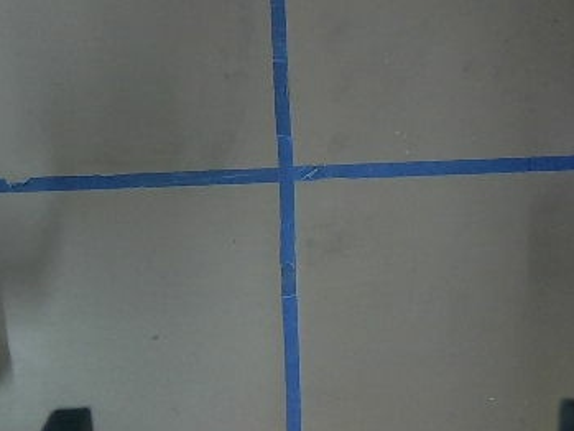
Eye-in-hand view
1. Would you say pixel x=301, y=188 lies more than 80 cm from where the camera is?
No
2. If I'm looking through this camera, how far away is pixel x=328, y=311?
53.2 cm from the camera.
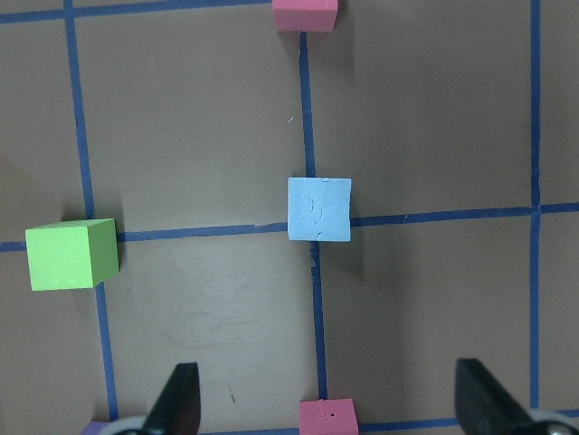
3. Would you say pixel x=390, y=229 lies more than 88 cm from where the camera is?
No
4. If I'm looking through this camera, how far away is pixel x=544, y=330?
46.5 cm from the camera.
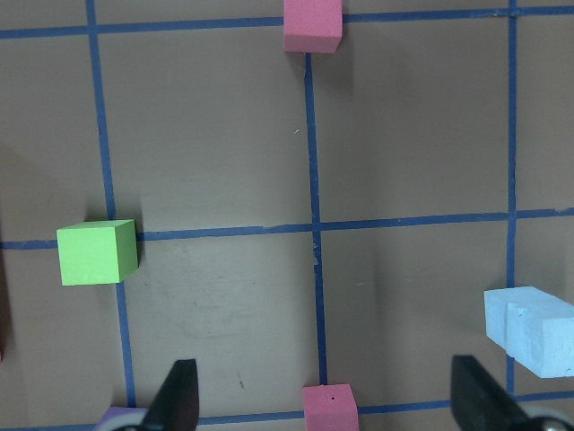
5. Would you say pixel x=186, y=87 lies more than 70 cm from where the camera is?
No
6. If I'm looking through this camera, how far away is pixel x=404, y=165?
49.5 cm from the camera.
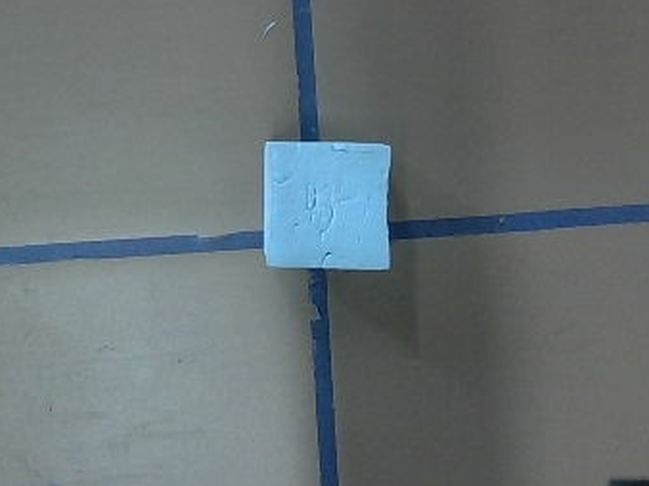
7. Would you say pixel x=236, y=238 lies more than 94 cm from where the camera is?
No
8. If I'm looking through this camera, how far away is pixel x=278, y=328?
48.8 cm from the camera.
